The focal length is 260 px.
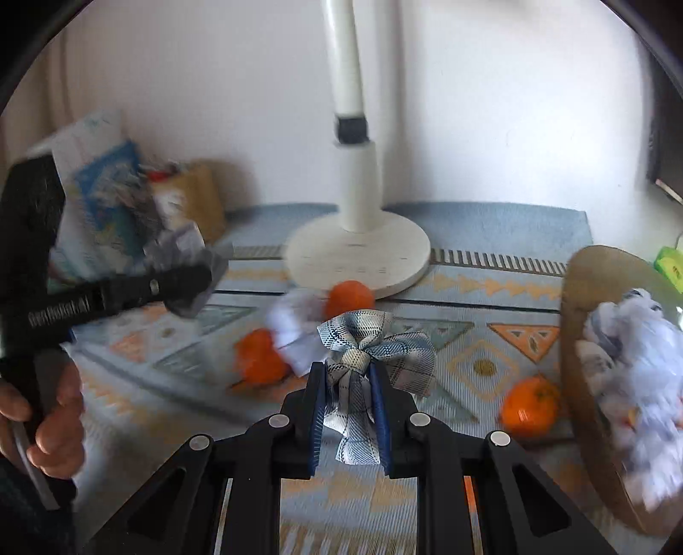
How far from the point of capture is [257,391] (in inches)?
7.15

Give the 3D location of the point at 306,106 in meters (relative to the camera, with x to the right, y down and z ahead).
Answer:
(-0.047, -0.244, 0.259)

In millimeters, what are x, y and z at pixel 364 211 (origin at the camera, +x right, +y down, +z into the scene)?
(22, -99, 274)

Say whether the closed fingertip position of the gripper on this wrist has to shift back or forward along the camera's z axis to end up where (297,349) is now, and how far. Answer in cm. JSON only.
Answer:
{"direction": "forward", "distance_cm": 3.7}

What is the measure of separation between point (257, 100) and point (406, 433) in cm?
38.2

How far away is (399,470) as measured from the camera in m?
0.061

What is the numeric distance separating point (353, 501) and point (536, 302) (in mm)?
236

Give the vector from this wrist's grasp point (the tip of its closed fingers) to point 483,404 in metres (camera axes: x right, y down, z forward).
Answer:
(0.095, 0.035, 0.025)

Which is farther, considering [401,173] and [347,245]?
[401,173]

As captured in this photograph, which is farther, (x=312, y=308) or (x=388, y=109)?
(x=388, y=109)

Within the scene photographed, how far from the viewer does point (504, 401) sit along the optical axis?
0.457 feet

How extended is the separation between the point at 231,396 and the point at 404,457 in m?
0.158

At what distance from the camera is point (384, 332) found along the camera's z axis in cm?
13.2

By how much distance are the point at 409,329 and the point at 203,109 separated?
405 millimetres

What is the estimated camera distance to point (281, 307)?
168mm

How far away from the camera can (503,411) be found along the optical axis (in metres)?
0.137

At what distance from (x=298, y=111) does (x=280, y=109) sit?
0.084 feet

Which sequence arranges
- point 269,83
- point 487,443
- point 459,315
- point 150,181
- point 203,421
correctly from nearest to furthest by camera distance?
point 487,443
point 203,421
point 459,315
point 269,83
point 150,181

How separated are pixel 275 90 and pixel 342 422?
0.360 meters

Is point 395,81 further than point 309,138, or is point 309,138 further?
point 309,138

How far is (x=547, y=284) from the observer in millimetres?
225

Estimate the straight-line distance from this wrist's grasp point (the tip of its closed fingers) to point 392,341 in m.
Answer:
0.029

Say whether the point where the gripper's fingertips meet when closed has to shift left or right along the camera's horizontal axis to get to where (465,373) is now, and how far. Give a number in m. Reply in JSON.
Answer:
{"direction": "right", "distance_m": 0.087}

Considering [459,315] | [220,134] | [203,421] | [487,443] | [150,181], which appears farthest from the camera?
[220,134]

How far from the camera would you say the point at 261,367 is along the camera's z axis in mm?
168

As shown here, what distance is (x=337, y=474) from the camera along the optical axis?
13.5cm

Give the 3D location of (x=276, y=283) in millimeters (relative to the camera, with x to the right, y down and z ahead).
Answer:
(-71, -20, 268)
